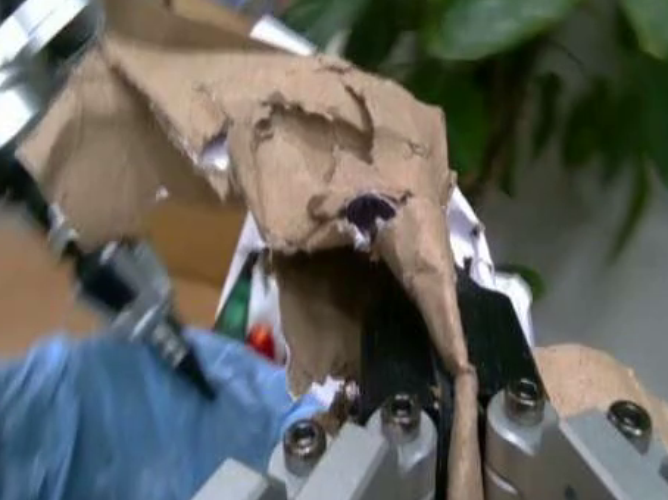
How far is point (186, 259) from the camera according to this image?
4.443 feet

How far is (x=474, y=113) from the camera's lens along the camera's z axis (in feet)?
2.00

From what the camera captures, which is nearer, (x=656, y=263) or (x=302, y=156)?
(x=302, y=156)

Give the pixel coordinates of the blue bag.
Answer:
(41, 466)

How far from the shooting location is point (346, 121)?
12.8cm

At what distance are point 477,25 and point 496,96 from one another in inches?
7.65

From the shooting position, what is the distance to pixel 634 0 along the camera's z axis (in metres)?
0.49

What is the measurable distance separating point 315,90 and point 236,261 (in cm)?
113.9

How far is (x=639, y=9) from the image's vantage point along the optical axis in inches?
19.07

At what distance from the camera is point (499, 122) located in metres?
0.64

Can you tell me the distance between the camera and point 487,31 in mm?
465

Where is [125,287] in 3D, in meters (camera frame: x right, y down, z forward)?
(-0.156, 0.022, 0.372)

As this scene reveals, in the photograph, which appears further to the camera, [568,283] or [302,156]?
[568,283]

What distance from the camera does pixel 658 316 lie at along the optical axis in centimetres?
84.9

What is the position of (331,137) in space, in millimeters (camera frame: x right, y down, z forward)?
(0, -23, 129)

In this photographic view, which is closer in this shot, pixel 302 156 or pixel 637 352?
pixel 302 156

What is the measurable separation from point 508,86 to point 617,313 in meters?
0.51

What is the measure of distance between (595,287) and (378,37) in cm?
64.0
